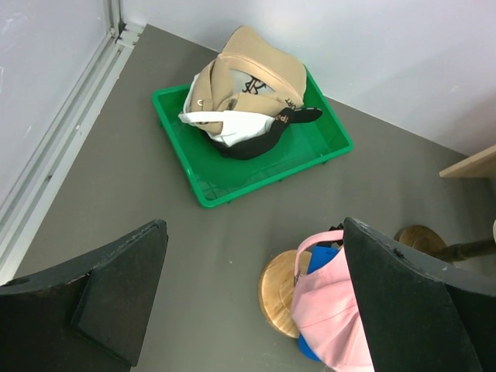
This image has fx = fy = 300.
The gripper tips — how far from the pink fabric cap?
Options: 0.25 metres | 0.13 metres
0.25 metres

